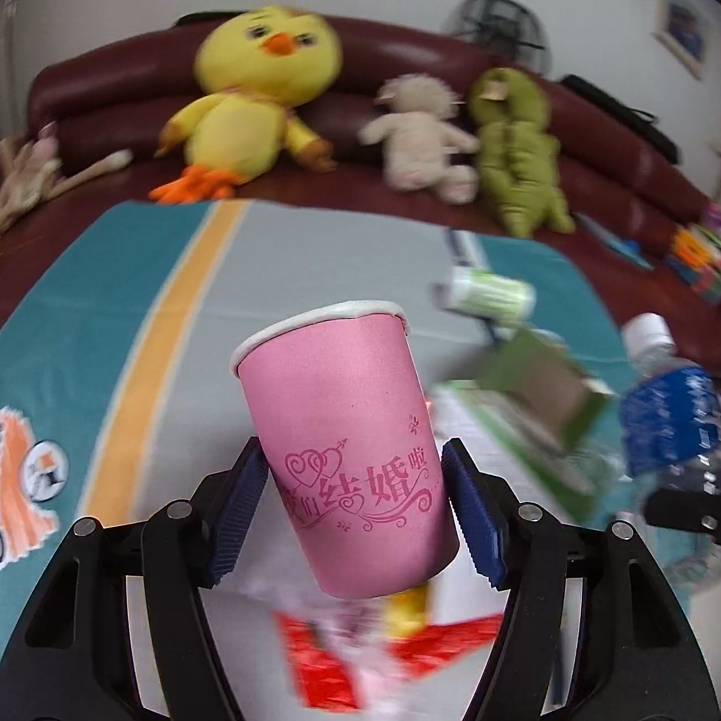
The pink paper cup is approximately five centimetres in width.
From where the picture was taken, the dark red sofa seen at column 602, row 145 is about seventy-nine centimetres away.
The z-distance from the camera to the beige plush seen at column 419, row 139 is seventy centimetres.
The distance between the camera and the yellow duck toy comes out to fifty-seven centimetres.
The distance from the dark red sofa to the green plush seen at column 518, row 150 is fifty-five centimetres.
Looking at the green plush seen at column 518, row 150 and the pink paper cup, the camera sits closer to the pink paper cup.
